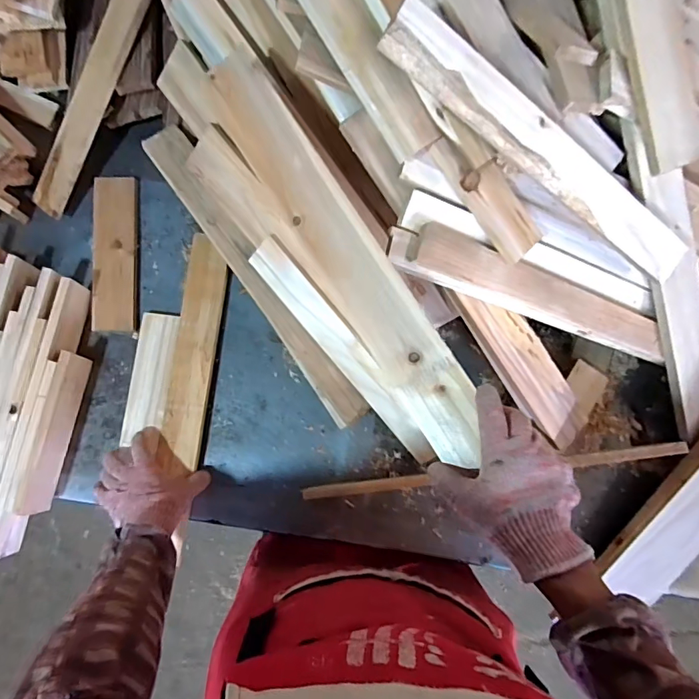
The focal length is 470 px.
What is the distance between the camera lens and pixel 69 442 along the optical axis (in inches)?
26.18

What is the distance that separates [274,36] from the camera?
24.10 inches

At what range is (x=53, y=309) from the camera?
636 mm

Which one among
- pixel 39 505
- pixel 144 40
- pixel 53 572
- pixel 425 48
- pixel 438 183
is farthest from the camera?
pixel 53 572

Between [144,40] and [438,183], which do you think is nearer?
[438,183]

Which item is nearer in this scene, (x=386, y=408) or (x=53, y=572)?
(x=386, y=408)

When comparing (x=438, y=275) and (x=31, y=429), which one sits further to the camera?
(x=31, y=429)

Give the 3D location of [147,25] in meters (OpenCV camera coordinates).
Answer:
(-0.287, -0.449, 0.679)

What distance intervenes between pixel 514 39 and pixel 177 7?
16.65 inches

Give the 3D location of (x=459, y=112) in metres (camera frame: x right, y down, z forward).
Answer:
(0.107, -0.235, 0.504)

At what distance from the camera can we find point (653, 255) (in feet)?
1.95

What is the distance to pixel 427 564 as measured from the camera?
739 millimetres

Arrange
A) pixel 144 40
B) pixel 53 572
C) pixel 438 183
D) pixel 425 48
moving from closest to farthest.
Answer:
pixel 425 48 → pixel 438 183 → pixel 144 40 → pixel 53 572

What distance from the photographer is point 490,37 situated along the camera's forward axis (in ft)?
1.77

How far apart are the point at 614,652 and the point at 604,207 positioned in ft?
1.48

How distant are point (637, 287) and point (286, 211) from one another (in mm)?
478

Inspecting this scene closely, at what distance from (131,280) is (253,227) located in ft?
0.72

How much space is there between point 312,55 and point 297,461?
1.641ft

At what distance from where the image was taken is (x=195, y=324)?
0.70 meters

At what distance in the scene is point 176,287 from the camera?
0.72 meters

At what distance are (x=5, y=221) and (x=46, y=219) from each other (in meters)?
0.08

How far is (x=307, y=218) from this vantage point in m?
0.53

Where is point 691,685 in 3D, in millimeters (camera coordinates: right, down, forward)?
(247, 245, 335)
